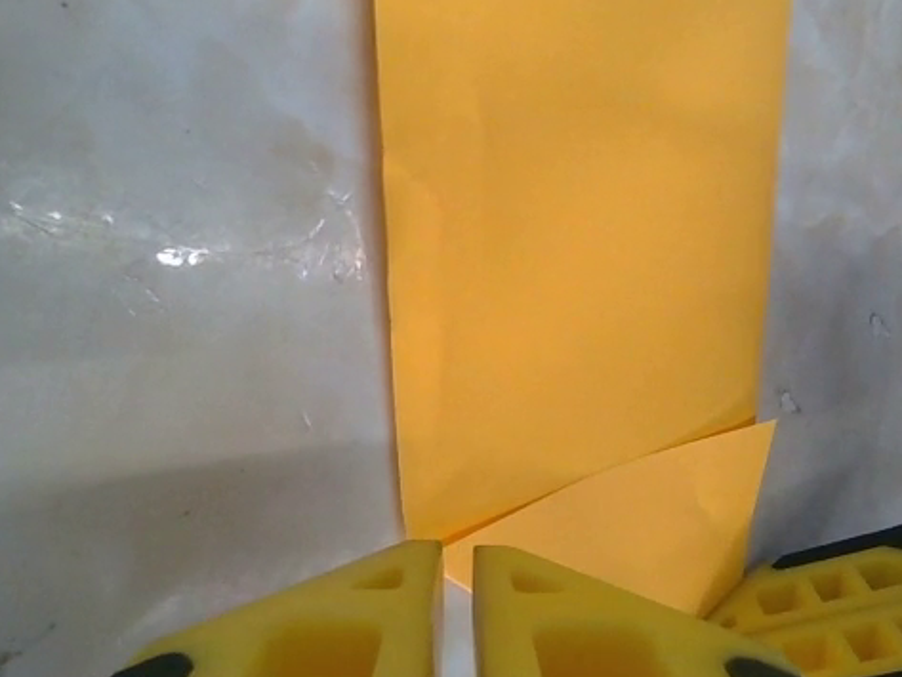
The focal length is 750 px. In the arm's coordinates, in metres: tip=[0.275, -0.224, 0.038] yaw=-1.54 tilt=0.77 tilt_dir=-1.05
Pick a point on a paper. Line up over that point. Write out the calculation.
Paper: pixel (582, 48)
Where the gripper would land: (349, 519)
Error right in the picture ≈ 0.046 m
Error up in the picture ≈ 0.075 m
Picture right, in the arm's axes = (cos(yaw), sin(yaw)) = (cos(-1.54), sin(-1.54)) = (0.031, -1.000)
Picture up, in the arm's axes = (-sin(yaw), cos(yaw)) = (1.000, 0.031)
Move = error right × picture right + error up × picture up = 0.046 × (0.031, -1.000) + 0.075 × (1.000, 0.031) = (0.076, -0.044) m
Goal = tip + move = (0.275, -0.224) + (0.076, -0.044) = (0.351, -0.268) m
Length of the move = √(0.076² + (-0.044)²) = 0.088 m
Lined up before the move (within 0.02 m)? 0.088 ≥ 0.02, so no
